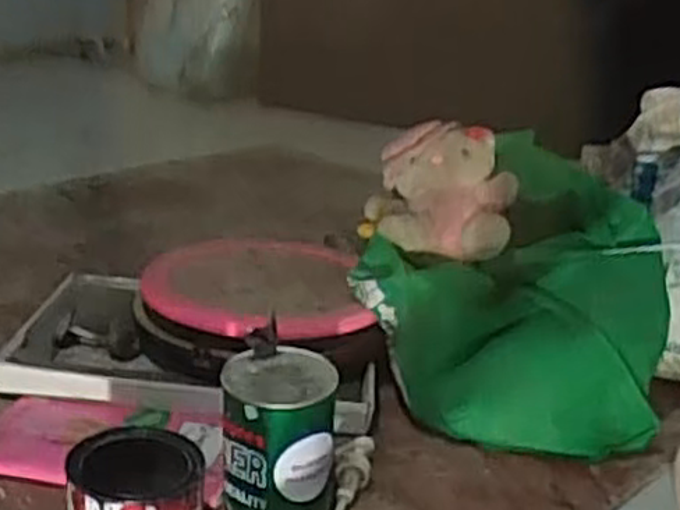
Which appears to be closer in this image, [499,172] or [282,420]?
[282,420]

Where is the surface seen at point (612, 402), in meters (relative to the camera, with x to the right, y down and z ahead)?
(0.273, 0.149, 0.993)

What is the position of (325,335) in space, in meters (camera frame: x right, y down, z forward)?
(-0.016, 0.086, 1.031)

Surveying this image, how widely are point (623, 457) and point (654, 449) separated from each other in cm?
3.2

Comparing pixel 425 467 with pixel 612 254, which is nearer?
pixel 425 467

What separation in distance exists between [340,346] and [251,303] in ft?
0.416

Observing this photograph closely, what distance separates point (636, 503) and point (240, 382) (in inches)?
15.61

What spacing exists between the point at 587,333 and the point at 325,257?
0.334 metres

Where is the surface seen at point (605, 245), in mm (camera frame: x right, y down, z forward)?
(292, -9, 1102)

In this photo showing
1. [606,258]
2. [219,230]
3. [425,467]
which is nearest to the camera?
[425,467]

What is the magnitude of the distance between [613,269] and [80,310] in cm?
60.5

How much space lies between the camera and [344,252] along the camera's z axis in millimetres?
1198

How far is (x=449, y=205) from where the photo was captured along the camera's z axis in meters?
1.078

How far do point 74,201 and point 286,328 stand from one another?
832 mm

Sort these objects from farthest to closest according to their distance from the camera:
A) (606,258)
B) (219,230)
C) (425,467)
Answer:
1. (219,230)
2. (606,258)
3. (425,467)

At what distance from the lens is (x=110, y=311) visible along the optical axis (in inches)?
44.59

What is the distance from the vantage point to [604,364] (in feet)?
3.294

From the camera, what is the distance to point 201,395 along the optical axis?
0.996m

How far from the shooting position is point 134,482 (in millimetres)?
775

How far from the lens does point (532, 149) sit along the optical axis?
1127mm

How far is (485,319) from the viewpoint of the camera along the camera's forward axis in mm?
1042

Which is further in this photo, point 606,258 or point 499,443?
point 606,258

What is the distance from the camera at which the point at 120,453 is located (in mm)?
776
